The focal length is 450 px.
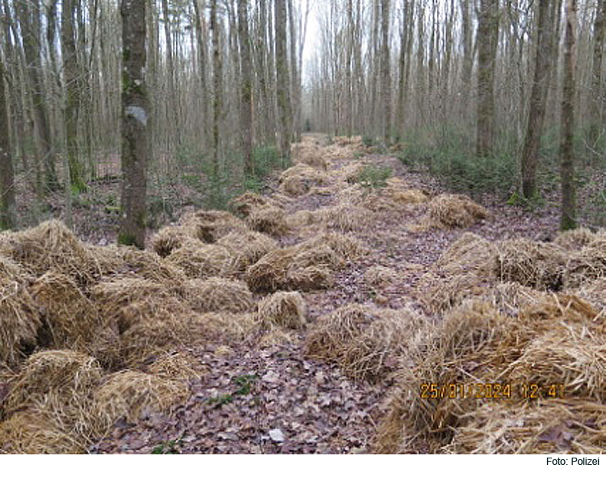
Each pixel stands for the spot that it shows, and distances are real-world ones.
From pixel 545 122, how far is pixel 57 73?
15.8m

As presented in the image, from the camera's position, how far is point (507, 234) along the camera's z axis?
783cm

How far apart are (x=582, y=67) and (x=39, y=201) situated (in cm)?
2181

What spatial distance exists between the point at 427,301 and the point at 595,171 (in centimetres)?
650

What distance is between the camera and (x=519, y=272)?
201 inches

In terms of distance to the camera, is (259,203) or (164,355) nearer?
(164,355)

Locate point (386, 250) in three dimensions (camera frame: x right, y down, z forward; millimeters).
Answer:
(1400, 196, 7457)

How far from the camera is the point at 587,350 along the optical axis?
8.48 feet

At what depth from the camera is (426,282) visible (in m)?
5.65

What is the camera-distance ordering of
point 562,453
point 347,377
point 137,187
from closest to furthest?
point 562,453, point 347,377, point 137,187

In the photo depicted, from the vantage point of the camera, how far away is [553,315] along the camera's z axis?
3.07 metres

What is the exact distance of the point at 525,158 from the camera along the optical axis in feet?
28.9

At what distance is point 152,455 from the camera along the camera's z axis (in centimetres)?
287

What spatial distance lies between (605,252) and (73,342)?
551 centimetres

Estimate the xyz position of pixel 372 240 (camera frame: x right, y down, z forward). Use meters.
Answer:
(1.24, 0.04, 7.89)

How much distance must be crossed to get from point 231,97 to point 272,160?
2.49 m

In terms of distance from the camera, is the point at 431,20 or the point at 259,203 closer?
the point at 259,203

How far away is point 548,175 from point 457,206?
341 cm

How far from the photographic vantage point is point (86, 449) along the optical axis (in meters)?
3.09

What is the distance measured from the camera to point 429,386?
2.93 meters

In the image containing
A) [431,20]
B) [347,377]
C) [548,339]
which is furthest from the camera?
[431,20]

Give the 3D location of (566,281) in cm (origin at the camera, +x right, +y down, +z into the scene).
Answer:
(284, 47, 480)

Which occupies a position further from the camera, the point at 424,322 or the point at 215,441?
the point at 424,322
